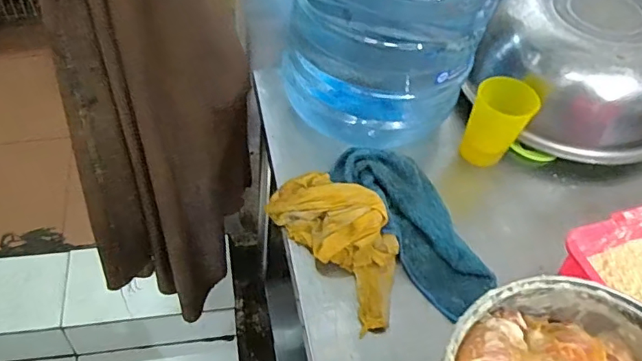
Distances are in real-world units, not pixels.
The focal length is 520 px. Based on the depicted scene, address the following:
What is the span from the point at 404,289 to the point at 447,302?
0.170 ft

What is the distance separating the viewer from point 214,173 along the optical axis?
890mm

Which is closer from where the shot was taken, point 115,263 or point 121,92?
point 121,92

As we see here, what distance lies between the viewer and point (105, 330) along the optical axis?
118.4cm

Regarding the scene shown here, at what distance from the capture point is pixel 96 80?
0.572 metres

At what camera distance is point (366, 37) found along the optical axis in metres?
0.678

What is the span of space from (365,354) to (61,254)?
2.839 ft

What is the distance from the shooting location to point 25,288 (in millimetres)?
1080

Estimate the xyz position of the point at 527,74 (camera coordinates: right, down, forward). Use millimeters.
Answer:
(284, -147, 757)

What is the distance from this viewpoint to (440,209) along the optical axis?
0.696 metres

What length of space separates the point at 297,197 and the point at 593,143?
44.1 centimetres

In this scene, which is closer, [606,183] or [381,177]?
[381,177]

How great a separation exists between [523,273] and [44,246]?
112.5cm

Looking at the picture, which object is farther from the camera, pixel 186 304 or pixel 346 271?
pixel 186 304

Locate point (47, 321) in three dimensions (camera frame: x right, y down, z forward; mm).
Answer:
(-599, 311, 1070)

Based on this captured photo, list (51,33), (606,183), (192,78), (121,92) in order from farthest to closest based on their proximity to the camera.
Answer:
(606,183) → (192,78) → (121,92) → (51,33)

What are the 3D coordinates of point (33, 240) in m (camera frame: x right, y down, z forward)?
(-0.744, 0.157, 1.258)

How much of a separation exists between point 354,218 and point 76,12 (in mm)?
380

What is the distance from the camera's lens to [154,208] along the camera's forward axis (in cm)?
77.9

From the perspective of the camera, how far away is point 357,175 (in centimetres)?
70.9

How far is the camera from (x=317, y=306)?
60.9 centimetres

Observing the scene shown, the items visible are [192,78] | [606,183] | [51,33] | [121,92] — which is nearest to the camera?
[51,33]

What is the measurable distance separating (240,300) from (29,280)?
0.545m
